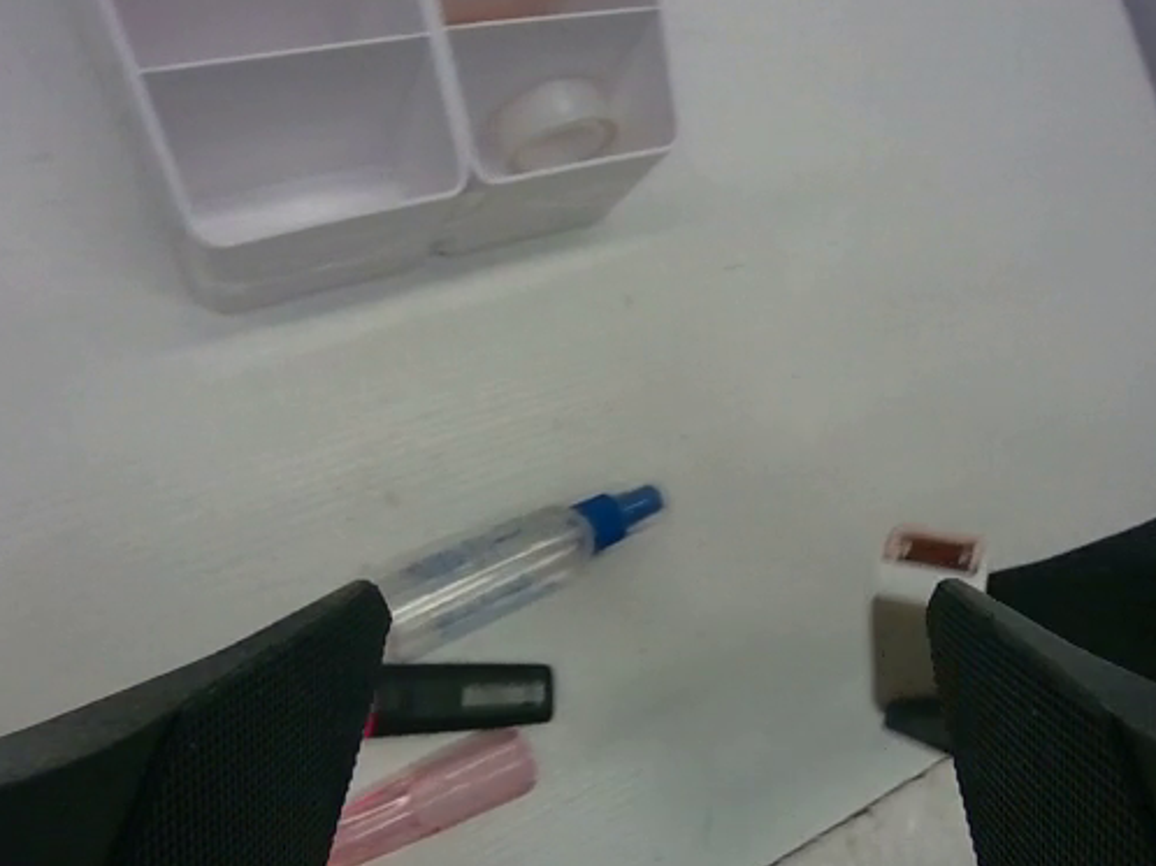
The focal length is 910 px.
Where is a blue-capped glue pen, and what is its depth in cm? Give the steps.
Pixel: (460, 583)
Opposite edges: (499, 526), (533, 597)
Span in pixels = √((533 − 499)² + (597 − 526)²) = 79 px
Actual span ≈ 3.1 cm
Depth = focal length × actual span ÷ span in pixels = 910 × 3.1 ÷ 79 = 35.7 cm
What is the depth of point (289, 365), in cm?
35.5
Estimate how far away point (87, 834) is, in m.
0.078
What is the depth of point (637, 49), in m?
0.364
